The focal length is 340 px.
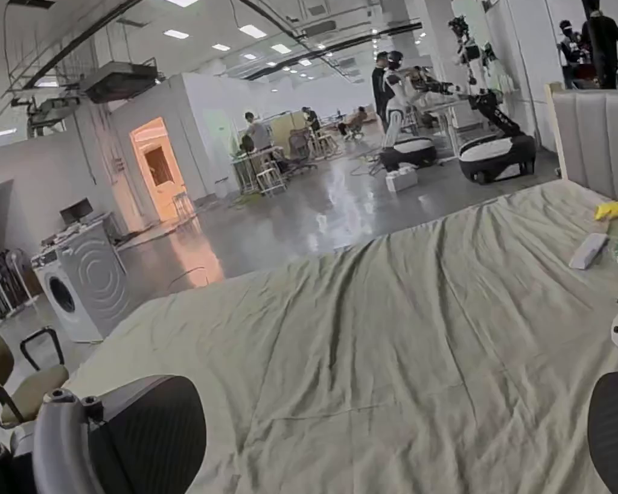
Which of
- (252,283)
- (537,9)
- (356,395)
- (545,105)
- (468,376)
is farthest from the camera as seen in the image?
(545,105)

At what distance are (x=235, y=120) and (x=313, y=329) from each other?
7.33m

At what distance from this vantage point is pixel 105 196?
6934 mm

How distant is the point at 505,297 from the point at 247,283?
916 millimetres

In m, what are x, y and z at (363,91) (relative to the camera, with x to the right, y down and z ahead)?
(1.058, -3.336, 6.809)

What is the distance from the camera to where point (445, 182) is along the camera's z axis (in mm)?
3190

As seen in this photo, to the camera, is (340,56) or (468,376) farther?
(340,56)

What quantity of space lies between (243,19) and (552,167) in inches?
271.91

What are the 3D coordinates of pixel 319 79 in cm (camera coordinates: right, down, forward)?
(9.8, -363.2, 691.3)

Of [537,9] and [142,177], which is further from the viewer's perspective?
[142,177]

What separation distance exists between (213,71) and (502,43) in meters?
6.30

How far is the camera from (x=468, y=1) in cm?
302.7

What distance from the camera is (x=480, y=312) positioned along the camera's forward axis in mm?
646

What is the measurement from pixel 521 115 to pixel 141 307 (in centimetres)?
401.9

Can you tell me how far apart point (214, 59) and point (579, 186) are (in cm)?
799.4

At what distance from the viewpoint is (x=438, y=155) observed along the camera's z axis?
161.34 inches

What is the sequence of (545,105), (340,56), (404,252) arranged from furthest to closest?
(340,56), (545,105), (404,252)

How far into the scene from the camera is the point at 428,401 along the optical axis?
1.681ft

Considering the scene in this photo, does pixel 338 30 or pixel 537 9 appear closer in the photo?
pixel 537 9

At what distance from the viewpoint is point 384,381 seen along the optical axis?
596mm

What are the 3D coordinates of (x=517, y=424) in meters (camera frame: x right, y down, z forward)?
(0.283, 0.270, 0.392)

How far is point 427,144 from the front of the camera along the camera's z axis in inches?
152.26

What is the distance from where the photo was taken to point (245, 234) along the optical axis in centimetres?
425.7
